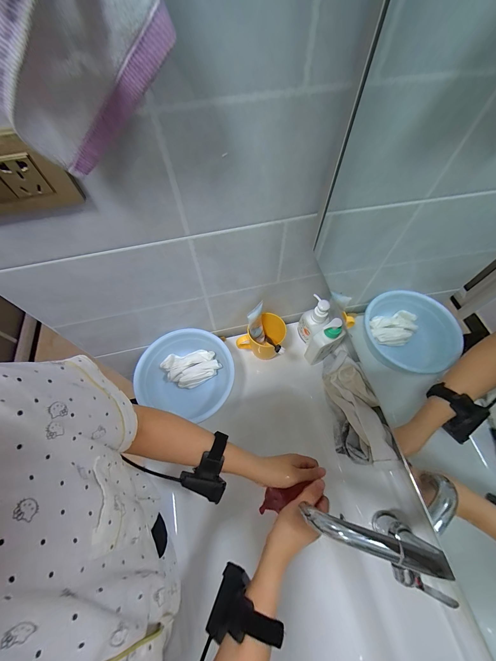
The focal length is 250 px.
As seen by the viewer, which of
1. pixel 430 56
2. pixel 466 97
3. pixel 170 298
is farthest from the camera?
pixel 170 298

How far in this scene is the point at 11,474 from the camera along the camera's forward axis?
0.180 meters

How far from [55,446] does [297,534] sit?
327 mm

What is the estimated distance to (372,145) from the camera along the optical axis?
31.1 centimetres

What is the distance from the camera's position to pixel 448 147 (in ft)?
1.066

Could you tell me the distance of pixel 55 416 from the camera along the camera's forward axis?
0.726ft

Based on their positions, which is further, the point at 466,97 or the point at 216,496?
the point at 216,496

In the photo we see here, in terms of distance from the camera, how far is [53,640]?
17.2 centimetres

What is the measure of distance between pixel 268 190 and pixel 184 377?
41.6 cm

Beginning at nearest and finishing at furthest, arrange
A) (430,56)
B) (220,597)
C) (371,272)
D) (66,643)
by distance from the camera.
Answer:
1. (66,643)
2. (430,56)
3. (220,597)
4. (371,272)

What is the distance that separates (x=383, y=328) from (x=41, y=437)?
664 millimetres

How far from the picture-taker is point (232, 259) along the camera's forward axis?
43.0cm

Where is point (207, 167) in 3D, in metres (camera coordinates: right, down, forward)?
(-0.046, -0.184, 0.283)

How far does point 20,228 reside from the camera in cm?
29.8

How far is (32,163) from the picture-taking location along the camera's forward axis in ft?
0.778

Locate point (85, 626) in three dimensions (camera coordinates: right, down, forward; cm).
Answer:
(-12.2, 22.2, 18.8)

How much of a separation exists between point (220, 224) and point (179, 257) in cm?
8.7

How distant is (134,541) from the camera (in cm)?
28.2

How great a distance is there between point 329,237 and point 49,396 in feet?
1.447

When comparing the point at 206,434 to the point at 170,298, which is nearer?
the point at 206,434

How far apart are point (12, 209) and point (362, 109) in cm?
39.9

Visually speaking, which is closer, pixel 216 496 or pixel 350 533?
pixel 350 533

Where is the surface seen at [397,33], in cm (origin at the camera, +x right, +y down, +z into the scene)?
(13.5, -26.9, 22.6)
